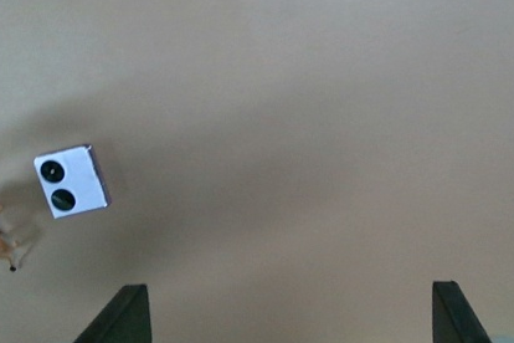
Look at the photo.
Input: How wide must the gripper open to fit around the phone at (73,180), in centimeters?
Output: It's about 7.9 centimeters across.
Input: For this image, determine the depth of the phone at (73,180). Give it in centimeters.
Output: Around 61.0 centimeters.
